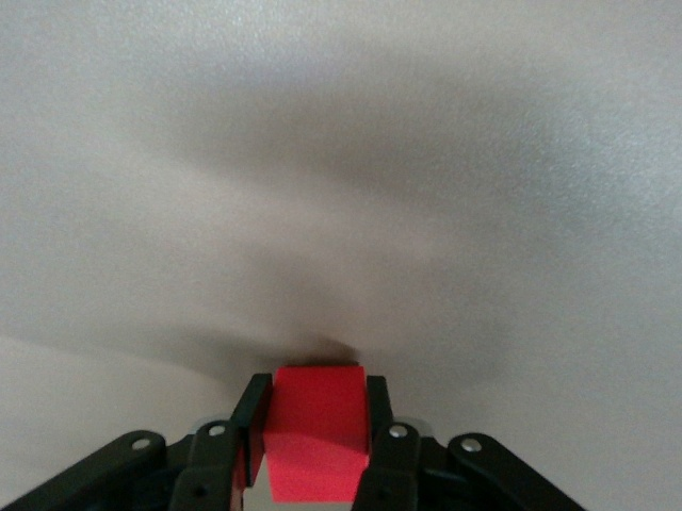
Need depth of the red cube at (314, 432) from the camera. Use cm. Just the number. 14
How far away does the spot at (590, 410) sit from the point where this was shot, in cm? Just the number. 17
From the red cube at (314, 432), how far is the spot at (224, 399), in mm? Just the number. 59
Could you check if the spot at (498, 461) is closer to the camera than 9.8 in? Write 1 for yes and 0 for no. 1
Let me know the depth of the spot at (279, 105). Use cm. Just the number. 13
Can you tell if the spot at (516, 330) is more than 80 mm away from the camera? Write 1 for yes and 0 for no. 1
